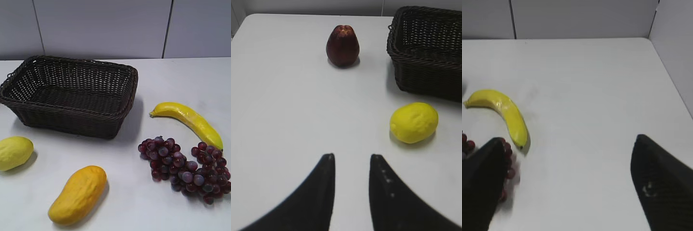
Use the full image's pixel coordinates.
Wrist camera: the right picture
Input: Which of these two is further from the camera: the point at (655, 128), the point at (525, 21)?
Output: The point at (525, 21)
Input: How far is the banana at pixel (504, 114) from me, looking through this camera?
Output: Around 0.474 m
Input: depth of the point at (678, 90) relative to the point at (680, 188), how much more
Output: Around 0.498 m
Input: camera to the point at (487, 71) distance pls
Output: Around 0.625 m
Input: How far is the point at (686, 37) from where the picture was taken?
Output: Around 0.538 m
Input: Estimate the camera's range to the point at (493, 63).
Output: Around 0.650 m
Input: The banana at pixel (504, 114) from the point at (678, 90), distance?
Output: Around 0.407 m
